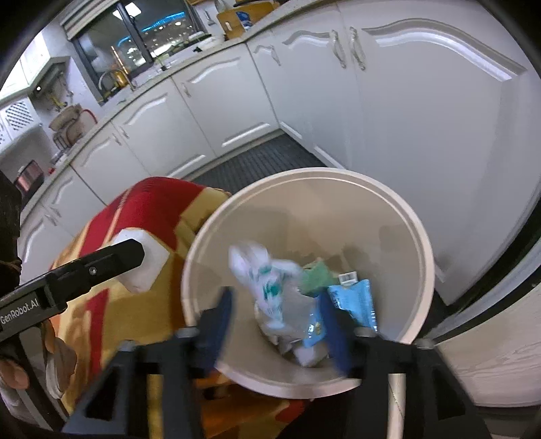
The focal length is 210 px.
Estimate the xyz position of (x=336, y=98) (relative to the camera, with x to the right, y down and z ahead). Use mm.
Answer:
(187, -413, 484)

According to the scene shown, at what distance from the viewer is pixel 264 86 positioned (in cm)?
101.8

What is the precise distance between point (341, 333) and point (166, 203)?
309 mm

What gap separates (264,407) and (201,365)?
0.33 metres

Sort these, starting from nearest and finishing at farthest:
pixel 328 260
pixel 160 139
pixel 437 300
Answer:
pixel 328 260 < pixel 437 300 < pixel 160 139

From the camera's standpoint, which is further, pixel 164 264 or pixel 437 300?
pixel 437 300

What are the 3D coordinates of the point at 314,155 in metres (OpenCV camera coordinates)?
(0.223, -0.446, 1.023)

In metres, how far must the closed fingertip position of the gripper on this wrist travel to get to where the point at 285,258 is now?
0.24

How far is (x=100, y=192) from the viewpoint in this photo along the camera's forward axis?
109.6 cm

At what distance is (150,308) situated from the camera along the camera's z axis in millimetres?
173

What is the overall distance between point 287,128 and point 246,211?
41.41 inches

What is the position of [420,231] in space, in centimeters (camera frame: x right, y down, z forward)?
(14.8, -0.8, 17.0)

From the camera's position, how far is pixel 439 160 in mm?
270

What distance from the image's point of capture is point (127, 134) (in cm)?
93.0

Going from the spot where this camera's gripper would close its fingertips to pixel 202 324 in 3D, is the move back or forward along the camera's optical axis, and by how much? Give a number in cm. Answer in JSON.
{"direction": "back", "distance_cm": 4.7}

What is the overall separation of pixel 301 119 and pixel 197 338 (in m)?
0.98

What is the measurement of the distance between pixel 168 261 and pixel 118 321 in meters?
0.11

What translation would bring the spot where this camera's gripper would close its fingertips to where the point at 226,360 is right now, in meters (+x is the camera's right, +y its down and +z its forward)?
(-0.041, 0.068, 0.028)

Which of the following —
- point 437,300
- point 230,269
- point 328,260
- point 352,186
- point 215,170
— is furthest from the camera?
point 215,170

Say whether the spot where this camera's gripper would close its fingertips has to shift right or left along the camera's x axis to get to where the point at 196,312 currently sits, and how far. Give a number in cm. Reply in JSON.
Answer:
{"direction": "left", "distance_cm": 7.9}

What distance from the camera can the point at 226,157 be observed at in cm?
131.2

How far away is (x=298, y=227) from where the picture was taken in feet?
1.08

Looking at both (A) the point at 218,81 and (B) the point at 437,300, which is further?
(A) the point at 218,81

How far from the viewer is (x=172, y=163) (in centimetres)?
120.9

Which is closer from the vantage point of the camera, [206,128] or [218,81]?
[218,81]

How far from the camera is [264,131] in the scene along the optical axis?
124.8cm

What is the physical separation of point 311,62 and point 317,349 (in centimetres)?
74.8
